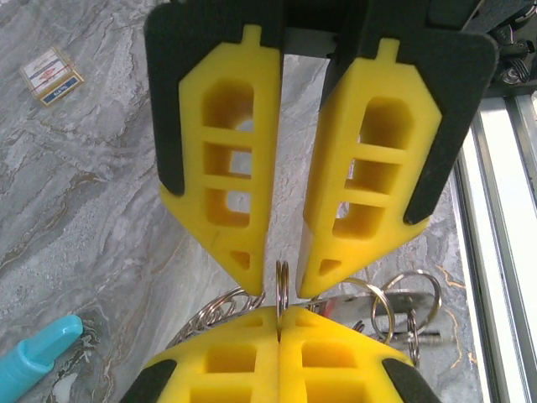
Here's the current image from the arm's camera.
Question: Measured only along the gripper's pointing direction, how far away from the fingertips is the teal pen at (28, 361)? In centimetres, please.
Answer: 9.4 centimetres

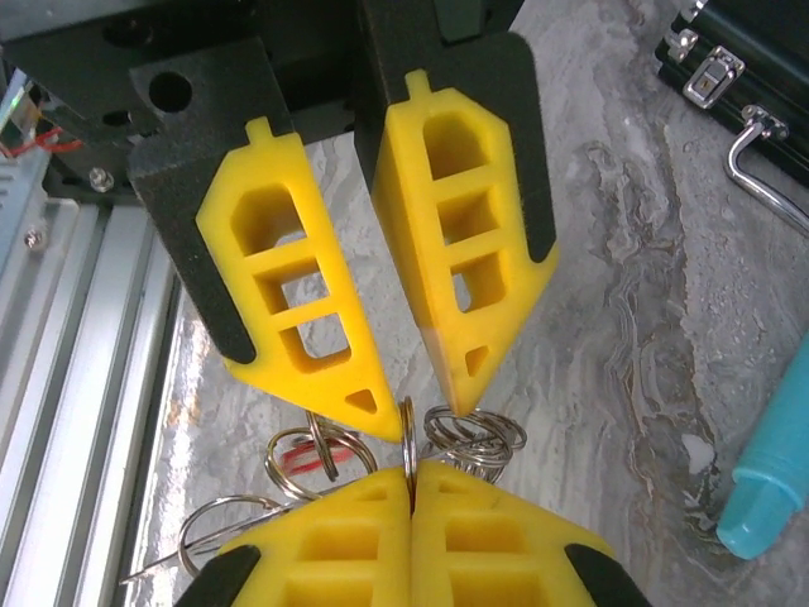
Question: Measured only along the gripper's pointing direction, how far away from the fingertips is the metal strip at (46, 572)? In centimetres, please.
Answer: 8.0 centimetres

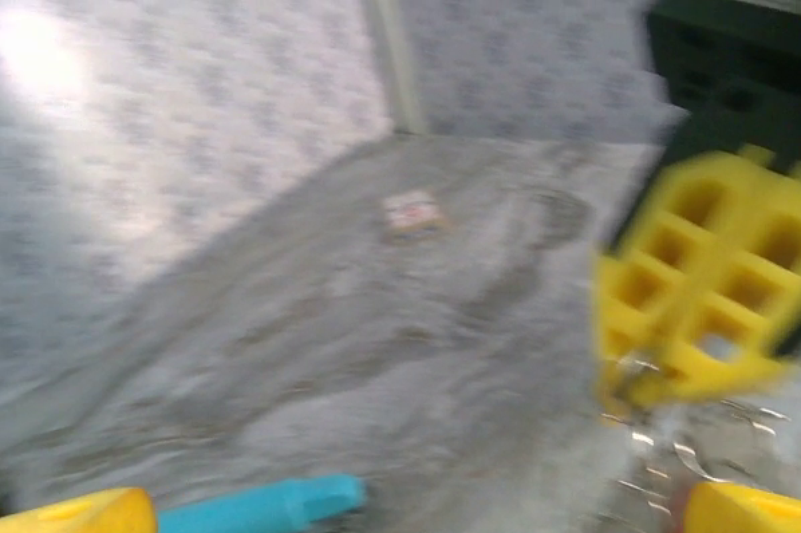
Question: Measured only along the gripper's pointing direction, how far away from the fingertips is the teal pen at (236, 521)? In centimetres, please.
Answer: 15.1 centimetres

